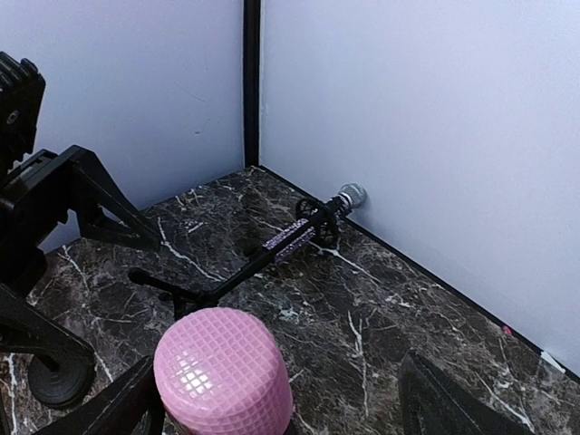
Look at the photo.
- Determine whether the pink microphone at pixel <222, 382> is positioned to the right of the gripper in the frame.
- No.
